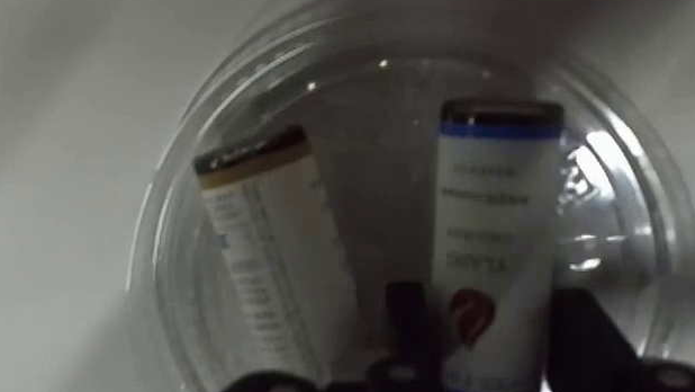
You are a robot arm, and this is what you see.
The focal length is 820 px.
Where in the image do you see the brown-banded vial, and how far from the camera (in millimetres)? <278, 250>, 164 mm
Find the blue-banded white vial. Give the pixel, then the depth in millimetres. <497, 211>, 147 mm
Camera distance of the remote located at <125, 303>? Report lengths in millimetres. I can't spot any remote.
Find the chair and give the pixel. I don't see a chair.
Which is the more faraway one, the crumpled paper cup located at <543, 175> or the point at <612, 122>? I'd need a view that shows the crumpled paper cup, and this one doesn't.
